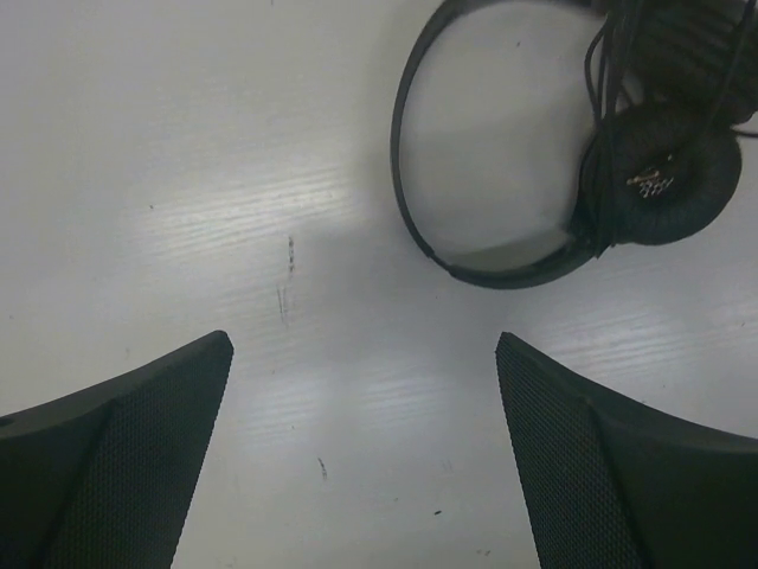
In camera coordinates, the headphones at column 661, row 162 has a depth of 211 millimetres.
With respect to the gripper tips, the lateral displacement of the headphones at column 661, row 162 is 134 millimetres to the right.
